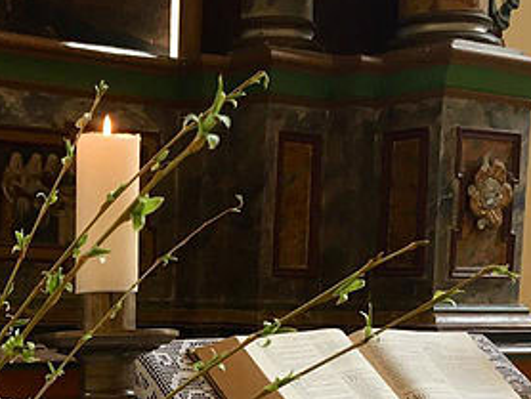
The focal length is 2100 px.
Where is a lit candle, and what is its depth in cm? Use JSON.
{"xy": [90, 197], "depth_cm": 176.6}
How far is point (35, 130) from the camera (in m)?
2.81
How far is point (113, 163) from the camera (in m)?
1.76
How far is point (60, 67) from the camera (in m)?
2.84
